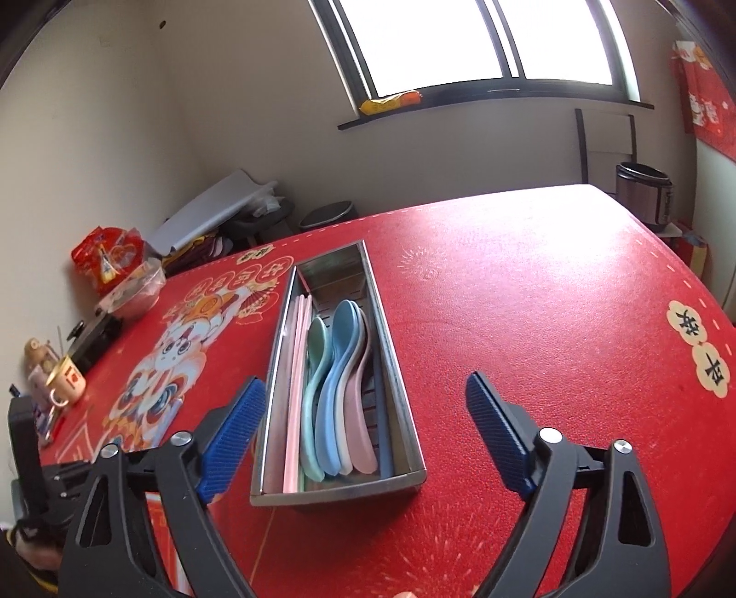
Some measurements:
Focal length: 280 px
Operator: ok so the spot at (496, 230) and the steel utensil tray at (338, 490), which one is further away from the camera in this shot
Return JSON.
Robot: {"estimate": "spot at (496, 230)"}
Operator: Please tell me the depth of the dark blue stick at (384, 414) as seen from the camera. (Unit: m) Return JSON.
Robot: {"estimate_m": 0.19}
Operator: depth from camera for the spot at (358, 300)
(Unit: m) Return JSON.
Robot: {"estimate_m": 0.31}
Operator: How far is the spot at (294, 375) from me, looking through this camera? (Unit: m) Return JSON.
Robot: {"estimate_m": 0.22}
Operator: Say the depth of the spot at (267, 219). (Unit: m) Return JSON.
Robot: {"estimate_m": 1.06}
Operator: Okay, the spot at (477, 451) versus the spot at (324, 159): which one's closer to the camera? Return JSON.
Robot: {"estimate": "spot at (477, 451)"}
